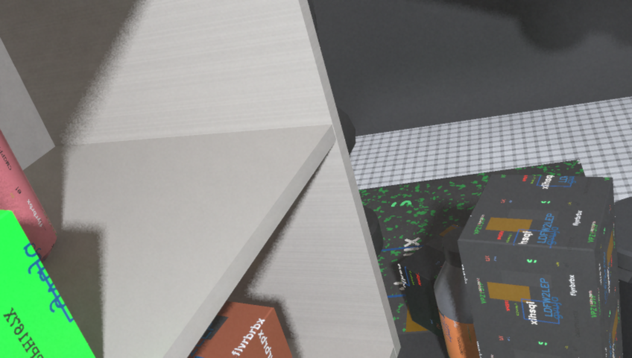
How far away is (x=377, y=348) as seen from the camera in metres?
0.548

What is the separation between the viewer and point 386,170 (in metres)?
0.835

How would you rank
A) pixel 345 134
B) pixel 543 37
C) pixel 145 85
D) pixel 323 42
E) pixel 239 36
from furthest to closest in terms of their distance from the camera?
pixel 323 42 > pixel 543 37 > pixel 345 134 > pixel 145 85 > pixel 239 36

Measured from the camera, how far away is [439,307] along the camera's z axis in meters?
0.471

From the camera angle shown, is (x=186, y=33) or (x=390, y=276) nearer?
(x=186, y=33)

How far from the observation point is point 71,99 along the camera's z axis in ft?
1.726

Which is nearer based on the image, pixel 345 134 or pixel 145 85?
pixel 145 85

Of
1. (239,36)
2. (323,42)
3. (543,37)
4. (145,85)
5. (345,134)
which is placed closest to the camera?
(239,36)

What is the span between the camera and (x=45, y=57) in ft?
1.679

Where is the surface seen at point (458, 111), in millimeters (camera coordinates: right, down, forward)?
(195, -92, 893)

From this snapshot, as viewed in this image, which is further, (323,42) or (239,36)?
(323,42)

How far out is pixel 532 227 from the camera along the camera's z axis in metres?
0.344

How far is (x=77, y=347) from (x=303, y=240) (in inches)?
10.36

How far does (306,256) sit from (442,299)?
118 mm

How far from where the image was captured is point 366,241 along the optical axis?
0.497 m

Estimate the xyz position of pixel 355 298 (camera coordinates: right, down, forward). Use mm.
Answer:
(32, 97, 531)

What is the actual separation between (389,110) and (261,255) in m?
0.429

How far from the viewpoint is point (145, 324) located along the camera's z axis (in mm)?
306

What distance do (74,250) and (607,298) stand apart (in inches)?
12.03

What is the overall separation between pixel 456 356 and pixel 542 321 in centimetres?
13.7

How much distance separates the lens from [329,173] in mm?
473

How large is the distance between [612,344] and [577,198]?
0.096 m

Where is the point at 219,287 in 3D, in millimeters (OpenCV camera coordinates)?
(-47, 53, 321)
